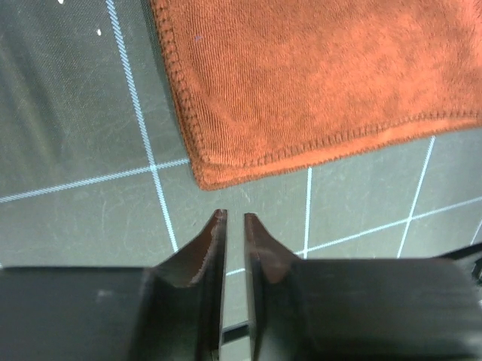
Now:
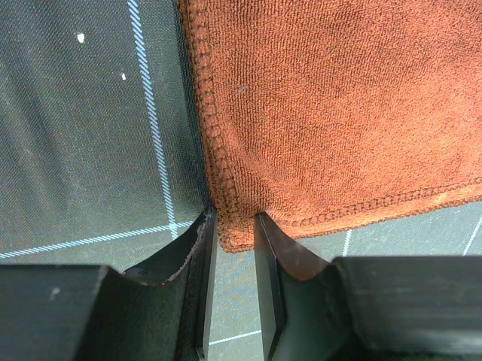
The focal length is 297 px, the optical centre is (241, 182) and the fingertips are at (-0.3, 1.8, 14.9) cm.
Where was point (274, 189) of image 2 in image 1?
[233, 127]
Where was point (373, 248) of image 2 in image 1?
[334, 186]
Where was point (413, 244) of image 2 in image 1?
[370, 182]
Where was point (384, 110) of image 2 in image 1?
[322, 54]
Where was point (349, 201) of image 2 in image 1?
[304, 138]
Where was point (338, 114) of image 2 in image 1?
[283, 58]
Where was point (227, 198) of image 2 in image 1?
[193, 134]
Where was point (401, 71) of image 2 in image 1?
[332, 18]
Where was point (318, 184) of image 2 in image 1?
[274, 123]
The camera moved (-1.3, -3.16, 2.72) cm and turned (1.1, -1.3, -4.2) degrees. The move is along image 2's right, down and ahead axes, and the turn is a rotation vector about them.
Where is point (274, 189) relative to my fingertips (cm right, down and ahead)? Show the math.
In image 1: (233, 127)
Lens distortion: small
Without the rotation = (233, 127) rotated by (-1.1, 1.3, 4.2) degrees = (244, 133)
Disparity in y = 133 - 189 = -56 px
Pixels from centre = 133 - 182 = -49 px
Depth = (focal length * move down - pixels from centre * move ahead) / disparity = (297 * (-3.16) - (-49) * 2.72) / (-56) = (-938.52 - (-133.28)) / (-56) = -805.24 / (-56) = 14.4 cm
Right of the camera = (x - centre x) * depth / focal length = (274 - 241) * 14.4 / 297 = 1.6 cm
Down from the camera = (y - centre y) * depth / focal length = (189 - 182) * 14.4 / 297 = 0.3 cm
Offset = (right, down, depth) - fingertips = (1.6, 0.3, 14.4) - (-0.3, 1.8, 14.9) = (1.9, -1.5, -0.5) cm
Is that point where the fingertips would close? maybe
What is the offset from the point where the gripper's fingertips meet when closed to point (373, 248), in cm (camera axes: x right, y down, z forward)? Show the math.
In image 1: (334, 186)
Lens distortion: small
Without the rotation = (334, 186) rotated by (-1.1, 1.3, 4.2) degrees = (341, 199)
Disparity in y = 199 - 248 = -49 px
Pixels from centre = 199 - 182 = 17 px
Depth = (focal length * move down - pixels from centre * move ahead) / disparity = (297 * (-3.16) - 17 * 2.72) / (-49) = (-938.52 - 46.24) / (-49) = -984.76 / (-49) = 20.1 cm
Right of the camera = (x - centre x) * depth / focal length = (373 - 241) * 20.1 / 297 = 8.9 cm
Down from the camera = (y - centre y) * depth / focal length = (248 - 182) * 20.1 / 297 = 4.5 cm
Offset = (right, down, depth) - fingertips = (8.9, 4.5, 20.1) - (-0.3, 1.8, 14.9) = (9.2, 2.7, 5.2) cm
Is that point where the fingertips would close? no
